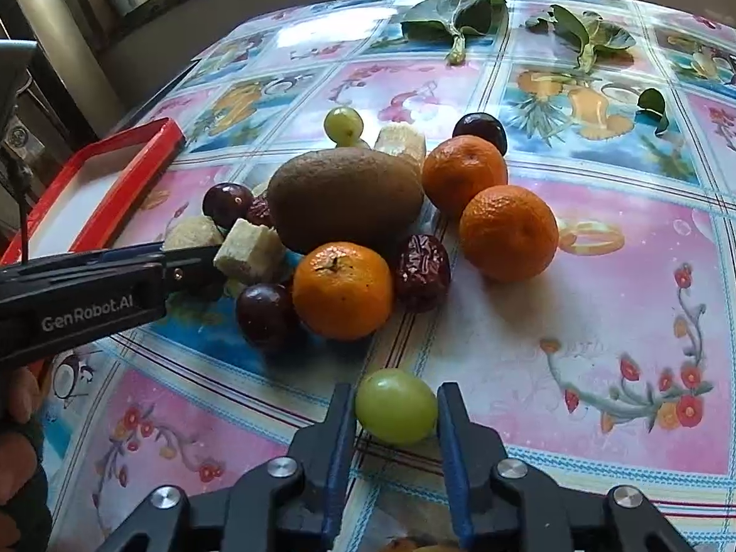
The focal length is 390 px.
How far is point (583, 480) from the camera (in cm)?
10.2
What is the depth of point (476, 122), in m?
0.17
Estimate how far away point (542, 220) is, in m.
0.12
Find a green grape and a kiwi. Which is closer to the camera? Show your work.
Green grape: pixel (396, 405), depth ≈ 10.8 cm
Kiwi: pixel (361, 196), depth ≈ 14.1 cm
Depths: 10.8 < 14.1
Answer: green grape
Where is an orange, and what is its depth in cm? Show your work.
Location: (343, 297)
Edges: (292, 291), (392, 291)
Apparent size = 392 - 292 = 100 px
Physical size ≈ 3.5 cm
Distance = focal length * physical size / apparent size = 390 * 3.5 / 100 = 13.7 cm
